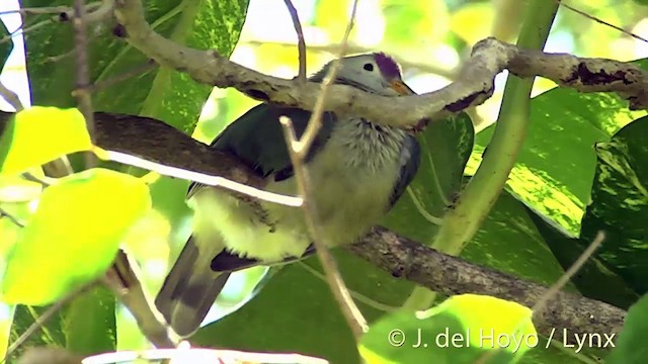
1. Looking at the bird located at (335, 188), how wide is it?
~10.3 cm
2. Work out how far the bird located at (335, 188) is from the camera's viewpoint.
~96.2 cm
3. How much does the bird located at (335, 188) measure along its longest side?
~21.1 cm
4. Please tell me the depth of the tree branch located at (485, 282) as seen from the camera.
~85.1 cm
